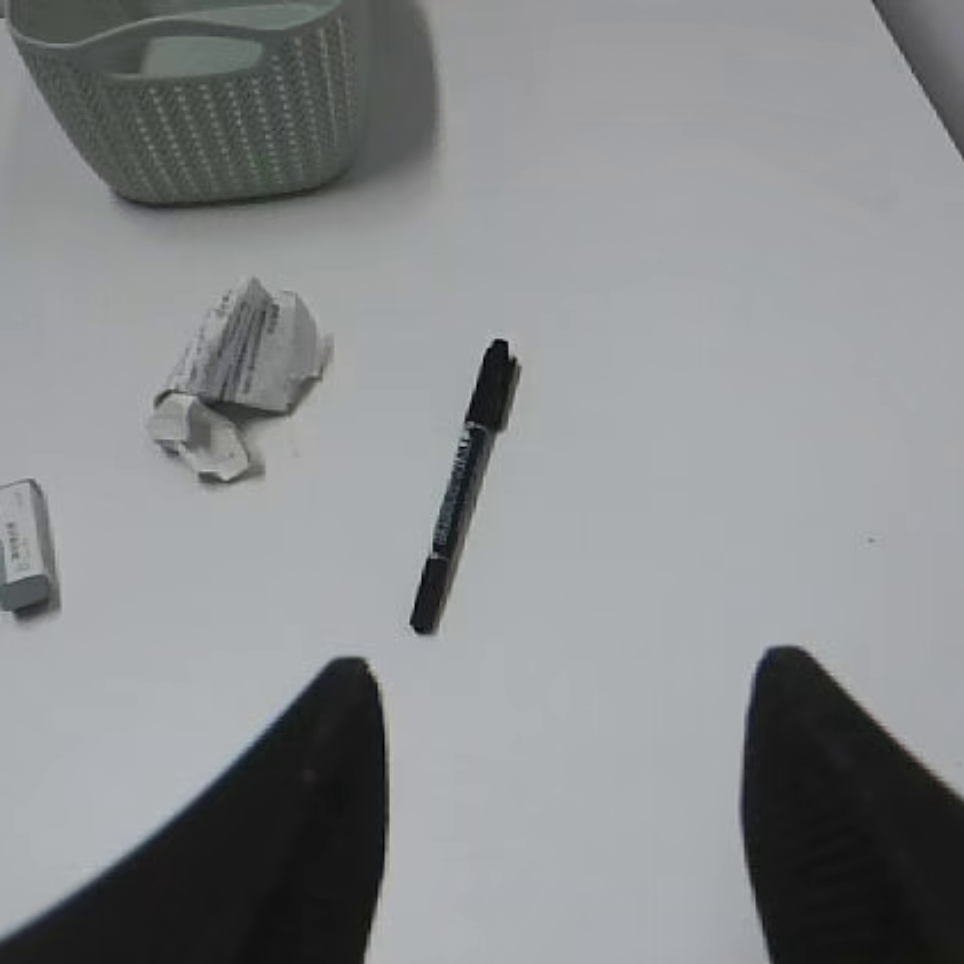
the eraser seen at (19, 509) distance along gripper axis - 27.3 cm.
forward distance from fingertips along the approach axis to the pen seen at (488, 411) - 31.0 cm.
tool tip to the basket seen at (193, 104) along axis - 40.2 cm.
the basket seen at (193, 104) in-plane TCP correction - Left: 14.9 cm, up: 3.1 cm.
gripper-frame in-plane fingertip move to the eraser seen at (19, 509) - Left: 19.2 cm, down: 9.5 cm.
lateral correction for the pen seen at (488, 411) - Left.
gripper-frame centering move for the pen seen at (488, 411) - Left: 2.6 cm, down: 7.2 cm.
